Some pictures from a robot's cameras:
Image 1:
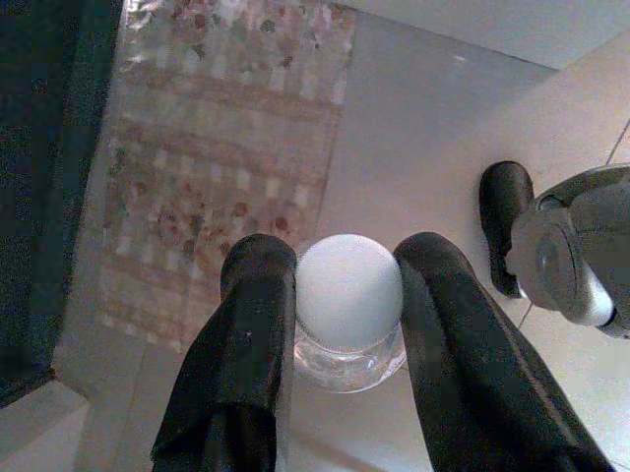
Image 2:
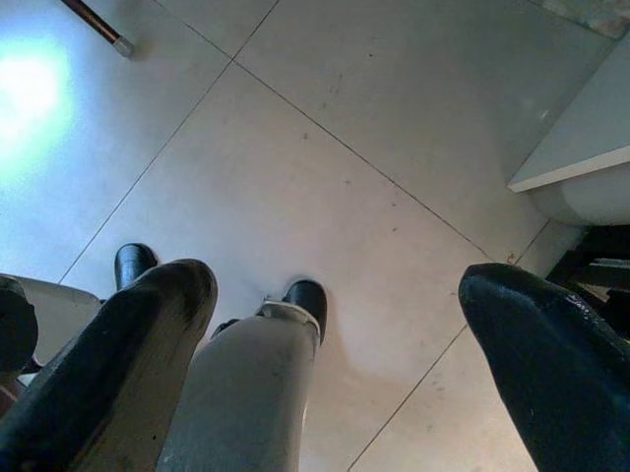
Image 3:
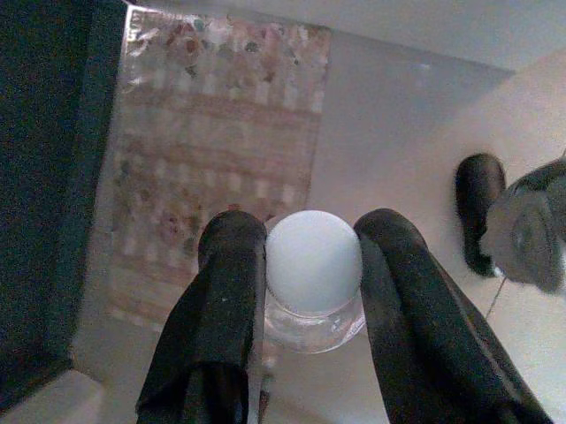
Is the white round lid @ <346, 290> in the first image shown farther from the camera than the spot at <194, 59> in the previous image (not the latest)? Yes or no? no
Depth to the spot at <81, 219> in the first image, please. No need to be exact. approximately 747 millimeters
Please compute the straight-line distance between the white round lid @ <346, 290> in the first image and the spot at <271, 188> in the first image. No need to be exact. approximately 581 millimeters
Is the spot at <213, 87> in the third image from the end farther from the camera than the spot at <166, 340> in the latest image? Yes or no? yes
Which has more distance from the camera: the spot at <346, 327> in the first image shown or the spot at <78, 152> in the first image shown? the spot at <78, 152> in the first image shown
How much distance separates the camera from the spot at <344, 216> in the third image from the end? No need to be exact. approximately 642 millimeters
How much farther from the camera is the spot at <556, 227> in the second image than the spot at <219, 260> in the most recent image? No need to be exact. 542 millimeters
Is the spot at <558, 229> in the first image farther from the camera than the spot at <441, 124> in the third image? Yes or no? no
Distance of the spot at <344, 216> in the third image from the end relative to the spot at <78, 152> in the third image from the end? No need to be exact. approximately 469 millimeters
